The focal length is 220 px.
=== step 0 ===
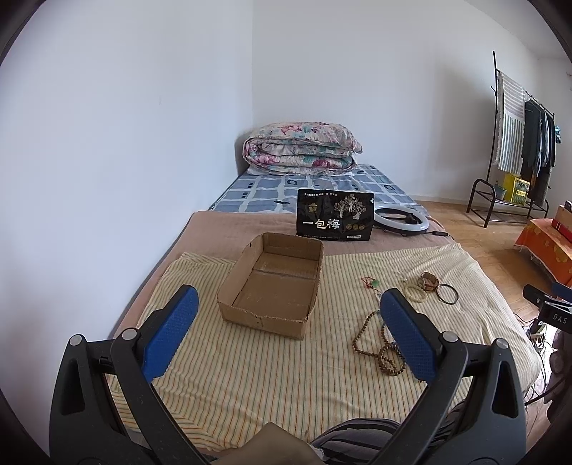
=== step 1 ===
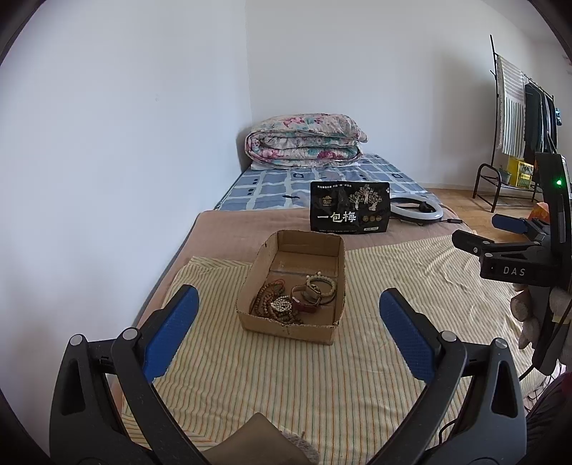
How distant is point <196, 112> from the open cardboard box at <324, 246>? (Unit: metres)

Around 0.64 meters

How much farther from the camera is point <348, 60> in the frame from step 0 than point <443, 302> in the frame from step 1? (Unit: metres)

1.00 meters

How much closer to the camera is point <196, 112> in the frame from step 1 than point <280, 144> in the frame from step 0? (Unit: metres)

0.60 meters

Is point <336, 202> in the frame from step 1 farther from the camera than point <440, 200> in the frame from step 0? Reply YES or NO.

NO

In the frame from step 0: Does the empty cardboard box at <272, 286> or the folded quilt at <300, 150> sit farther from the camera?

The folded quilt

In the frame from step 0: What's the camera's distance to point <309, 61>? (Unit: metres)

Around 1.39 meters

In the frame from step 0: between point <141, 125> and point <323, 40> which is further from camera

Point <323, 40>

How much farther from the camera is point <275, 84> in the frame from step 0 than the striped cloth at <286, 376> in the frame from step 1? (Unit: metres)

1.23 meters

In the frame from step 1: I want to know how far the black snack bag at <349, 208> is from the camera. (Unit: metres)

Around 0.60 meters

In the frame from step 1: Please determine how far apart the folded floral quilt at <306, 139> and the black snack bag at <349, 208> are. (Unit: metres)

Around 0.79 meters

